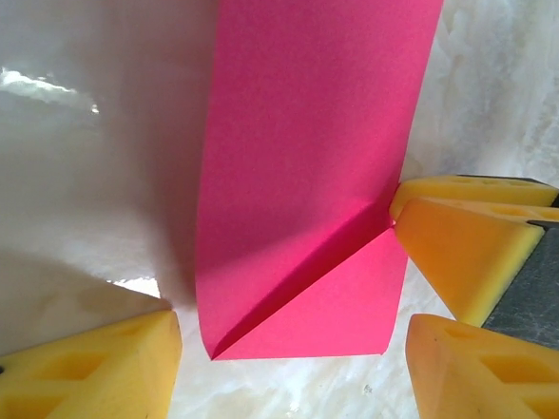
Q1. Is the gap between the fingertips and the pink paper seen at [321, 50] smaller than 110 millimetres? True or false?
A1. true

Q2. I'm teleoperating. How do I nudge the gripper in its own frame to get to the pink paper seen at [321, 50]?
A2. 7 millimetres to the right; 63 millimetres up; 31 millimetres forward

